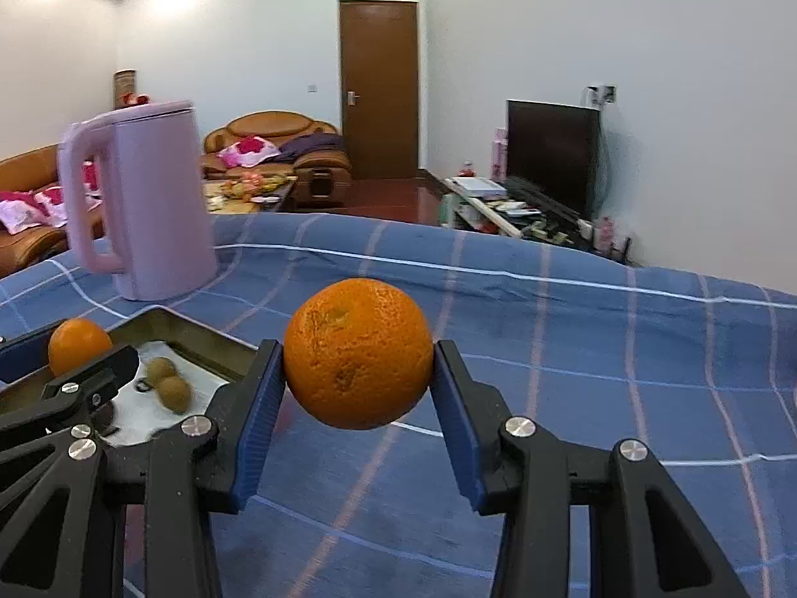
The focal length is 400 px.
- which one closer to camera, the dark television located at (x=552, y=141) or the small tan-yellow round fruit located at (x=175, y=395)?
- The small tan-yellow round fruit is closer.
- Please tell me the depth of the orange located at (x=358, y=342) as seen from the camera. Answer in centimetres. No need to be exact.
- Looks like 10 cm.
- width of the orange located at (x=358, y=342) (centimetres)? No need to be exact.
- About 4 cm across.
